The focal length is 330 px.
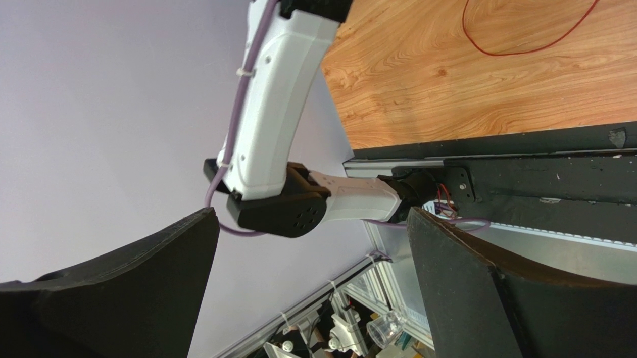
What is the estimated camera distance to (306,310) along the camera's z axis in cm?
87.7

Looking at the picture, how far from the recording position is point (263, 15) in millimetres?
258

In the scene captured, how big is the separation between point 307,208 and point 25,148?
596 millimetres

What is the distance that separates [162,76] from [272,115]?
542mm

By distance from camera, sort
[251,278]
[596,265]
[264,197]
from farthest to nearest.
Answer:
[251,278], [596,265], [264,197]

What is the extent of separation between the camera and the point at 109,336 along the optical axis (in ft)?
0.234

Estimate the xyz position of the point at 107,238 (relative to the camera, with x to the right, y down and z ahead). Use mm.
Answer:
(-445, 126, 673)

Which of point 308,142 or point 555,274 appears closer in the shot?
point 555,274

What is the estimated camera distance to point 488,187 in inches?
21.72

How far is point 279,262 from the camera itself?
2.774ft

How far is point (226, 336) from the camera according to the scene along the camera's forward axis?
79.3 cm

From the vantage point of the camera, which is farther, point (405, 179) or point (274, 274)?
point (274, 274)

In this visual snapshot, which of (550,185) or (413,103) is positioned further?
(413,103)

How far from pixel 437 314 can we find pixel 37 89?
2.604 feet

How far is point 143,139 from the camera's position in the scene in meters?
0.697

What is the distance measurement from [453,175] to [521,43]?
24.6 cm

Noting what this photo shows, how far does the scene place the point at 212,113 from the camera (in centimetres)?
76.2

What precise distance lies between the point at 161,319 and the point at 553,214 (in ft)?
1.782

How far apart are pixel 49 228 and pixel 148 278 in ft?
2.386

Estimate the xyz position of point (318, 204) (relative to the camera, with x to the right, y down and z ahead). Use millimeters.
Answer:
(0, 30, 388)

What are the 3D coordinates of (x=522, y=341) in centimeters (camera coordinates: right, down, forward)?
(4.2, 3.4, 6.8)

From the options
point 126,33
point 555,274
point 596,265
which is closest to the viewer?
point 555,274

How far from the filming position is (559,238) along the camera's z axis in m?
0.485
